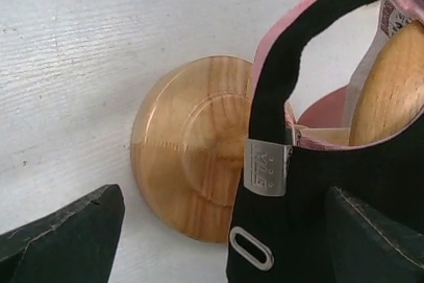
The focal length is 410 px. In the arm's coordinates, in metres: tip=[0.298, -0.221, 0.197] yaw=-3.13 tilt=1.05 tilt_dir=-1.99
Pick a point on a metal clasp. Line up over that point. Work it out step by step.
Metal clasp: pixel (266, 169)
Spot straight below the gripper: (88, 179)
Error right in the picture ≈ 0.017 m
Error up in the picture ≈ 0.009 m
Picture right, in the arm's axes = (cos(yaw), sin(yaw)) = (cos(-3.13), sin(-3.13)) = (-1.000, -0.012)
Picture up, in the arm's axes = (-sin(yaw), cos(yaw)) = (0.012, -1.000)
Move = error right × picture right + error up × picture up = 0.017 × (-1.000, -0.012) + 0.009 × (0.012, -1.000) = (-0.017, -0.009) m
New position = tip + move = (0.298, -0.221) + (-0.017, -0.009) = (0.281, -0.230) m
Distance to move = √((-0.017)² + (-0.009)²) = 0.019 m
Lined up before moving (within 0.02 m)? 0.019 < 0.02, so yes
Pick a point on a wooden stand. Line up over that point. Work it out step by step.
Wooden stand: pixel (189, 157)
Spot straight below the gripper: (88, 179)
Error right in the picture ≈ 0.067 m
Error up in the picture ≈ 0.015 m
Picture right, in the arm's axes = (cos(yaw), sin(yaw)) = (cos(-3.13), sin(-3.13)) = (-1.000, -0.012)
Picture up, in the arm's axes = (-sin(yaw), cos(yaw)) = (0.012, -1.000)
Move = error right × picture right + error up × picture up = 0.067 × (-1.000, -0.012) + 0.015 × (0.012, -1.000) = (-0.067, -0.016) m
New position = tip + move = (0.298, -0.221) + (-0.067, -0.016) = (0.231, -0.237) m
Distance to move = √((-0.067)² + (-0.016)²) = 0.069 m
Lined up before moving (within 0.02 m)? 0.069 ≥ 0.02, so no
